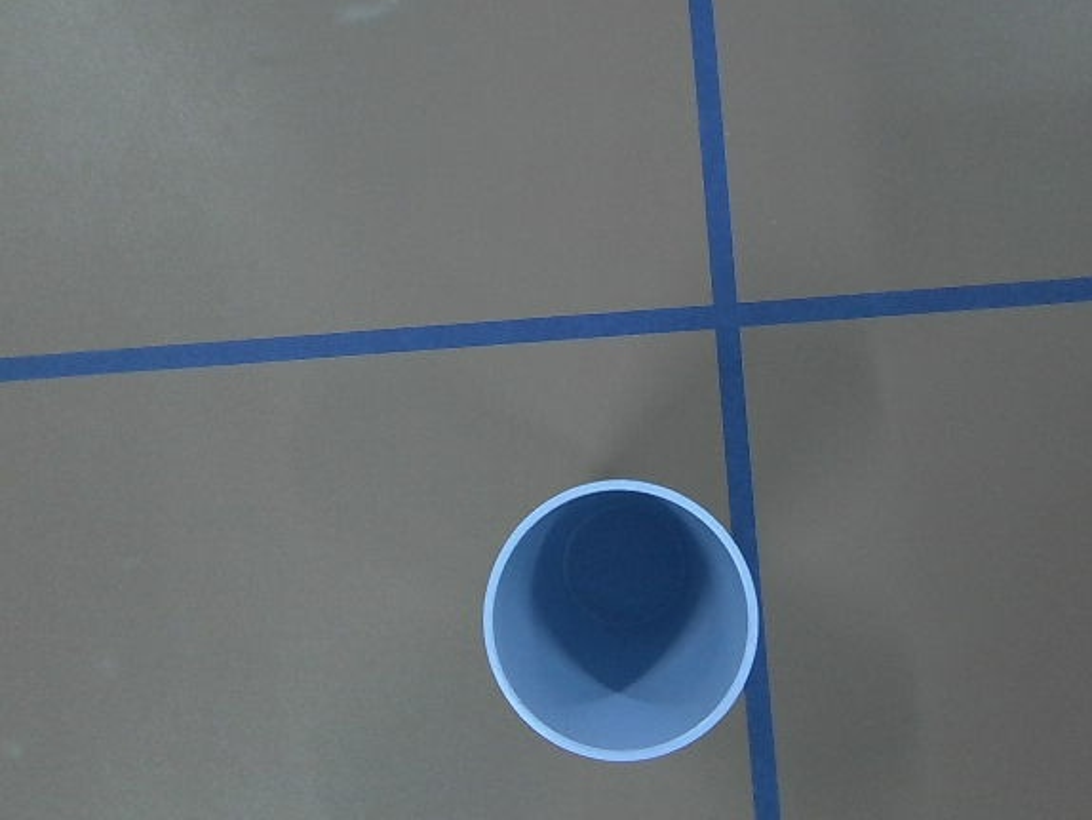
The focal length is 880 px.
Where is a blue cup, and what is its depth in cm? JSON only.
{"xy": [619, 615], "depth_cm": 35.7}
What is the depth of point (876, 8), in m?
0.372
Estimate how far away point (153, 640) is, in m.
0.364
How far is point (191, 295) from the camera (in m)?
0.372
